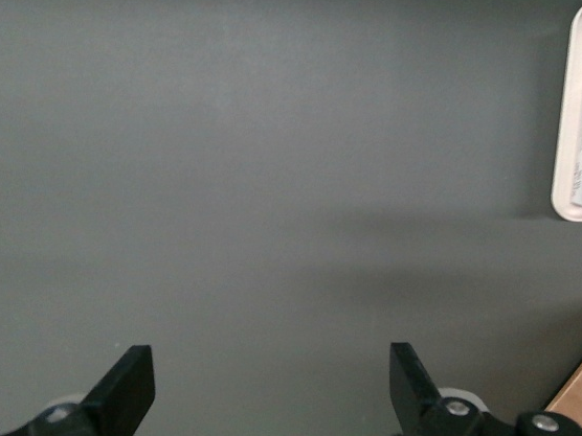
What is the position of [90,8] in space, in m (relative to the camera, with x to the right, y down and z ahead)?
(-0.251, -0.262, 0.509)

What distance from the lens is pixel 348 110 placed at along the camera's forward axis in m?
0.51

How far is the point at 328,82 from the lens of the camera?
1.655ft

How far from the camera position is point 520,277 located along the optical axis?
542 millimetres

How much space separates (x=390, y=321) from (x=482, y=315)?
0.413 ft

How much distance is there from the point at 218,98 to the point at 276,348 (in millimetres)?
361

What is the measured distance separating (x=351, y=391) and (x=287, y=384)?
0.316 feet

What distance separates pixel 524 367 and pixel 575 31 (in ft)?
1.46

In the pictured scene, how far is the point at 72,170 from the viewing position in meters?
0.56

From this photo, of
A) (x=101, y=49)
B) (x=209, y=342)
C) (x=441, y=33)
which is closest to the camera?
(x=441, y=33)

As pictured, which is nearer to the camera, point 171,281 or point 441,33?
point 441,33

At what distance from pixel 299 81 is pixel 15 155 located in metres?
0.40

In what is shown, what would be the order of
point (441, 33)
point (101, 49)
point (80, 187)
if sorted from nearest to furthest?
point (441, 33), point (101, 49), point (80, 187)

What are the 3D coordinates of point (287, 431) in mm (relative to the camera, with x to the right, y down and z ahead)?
(-6, 333, 630)

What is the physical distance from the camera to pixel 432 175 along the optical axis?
520 mm

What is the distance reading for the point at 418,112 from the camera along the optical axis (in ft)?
1.65

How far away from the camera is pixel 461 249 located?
54.0 cm

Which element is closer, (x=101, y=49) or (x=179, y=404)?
(x=101, y=49)

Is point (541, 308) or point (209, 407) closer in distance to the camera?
point (541, 308)

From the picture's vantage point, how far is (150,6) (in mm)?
502

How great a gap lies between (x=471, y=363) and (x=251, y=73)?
50.3 cm

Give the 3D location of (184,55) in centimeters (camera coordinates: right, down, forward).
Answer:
(-13.4, -20.4, 51.2)

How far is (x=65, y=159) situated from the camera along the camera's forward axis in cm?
55.7
